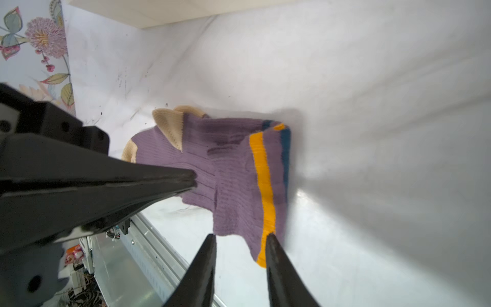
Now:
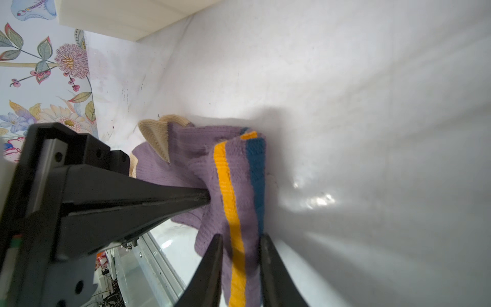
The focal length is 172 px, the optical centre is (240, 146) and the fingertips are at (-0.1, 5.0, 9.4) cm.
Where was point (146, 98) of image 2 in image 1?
[151, 86]
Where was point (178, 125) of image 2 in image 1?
[194, 116]
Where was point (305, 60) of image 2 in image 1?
[322, 69]
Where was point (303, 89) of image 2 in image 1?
[319, 91]
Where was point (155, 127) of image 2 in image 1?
[170, 117]
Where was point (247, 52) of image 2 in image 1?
[270, 56]
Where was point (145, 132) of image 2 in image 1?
[160, 120]
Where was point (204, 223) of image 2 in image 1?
[219, 204]
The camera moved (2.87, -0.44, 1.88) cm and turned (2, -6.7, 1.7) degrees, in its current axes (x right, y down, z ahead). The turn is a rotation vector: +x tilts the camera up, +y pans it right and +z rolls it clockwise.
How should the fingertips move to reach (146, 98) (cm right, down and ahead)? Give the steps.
In image 1: (151, 86)
Lens distortion: small
Without the rotation = (151, 86) rotated by (-2, 6.7, -1.7) degrees = (174, 98)
Shift in x = 174 - 146 = 28 px
Pixels from centre = 174 - 240 = -66 px
Depth = (focal length · move right - pixels from centre · move ahead) / shift = (172 · 2.87 - (-66) · 1.88) / 28 = (493.64 - (-124.08)) / 28 = 617.72 / 28 = 22.1 cm
Right of the camera ≈ -12.0 cm
Down from the camera ≈ -5.8 cm
Offset = (right, down, depth) - fingertips = (-12.0, -5.8, 22.1) - (-0.1, 5.0, 9.4) = (-11.9, -10.8, 12.7) cm
Between the fingers? no
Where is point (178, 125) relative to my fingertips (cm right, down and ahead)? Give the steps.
In image 1: (194, 116)
Lens distortion: small
Without the rotation = (194, 116) rotated by (-2, 6.7, -1.7) degrees = (214, 124)
Shift in x = 214 - 178 = 36 px
Pixels from centre = 214 - 240 = -26 px
Depth = (focal length · move right - pixels from centre · move ahead) / shift = (172 · 2.87 - (-26) · 1.88) / 36 = (493.64 - (-48.88)) / 36 = 542.52 / 36 = 15.1 cm
Right of the camera = (x - centre x) · depth / focal length = (178 - 240) · 15.1 / 172 = -5.4 cm
Down from the camera = (y - centre y) · depth / focal length = (125 - 146) · 15.1 / 172 = -1.8 cm
Offset = (right, down, depth) - fingertips = (-5.4, -1.8, 15.1) - (-0.1, 5.0, 9.4) = (-5.3, -6.8, 5.7) cm
Between the fingers? no
